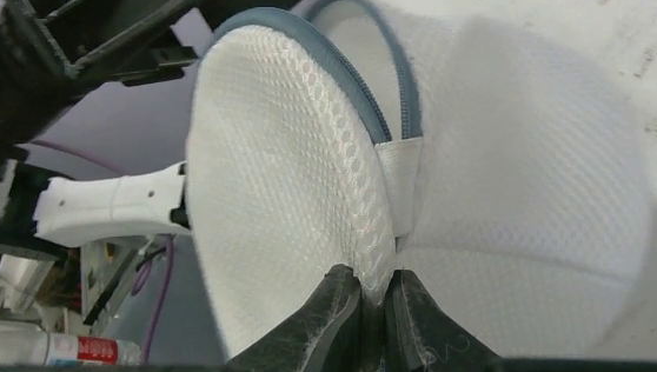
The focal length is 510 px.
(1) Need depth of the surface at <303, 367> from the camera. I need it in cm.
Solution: 7.4
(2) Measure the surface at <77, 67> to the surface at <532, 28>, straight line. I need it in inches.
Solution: 13.9
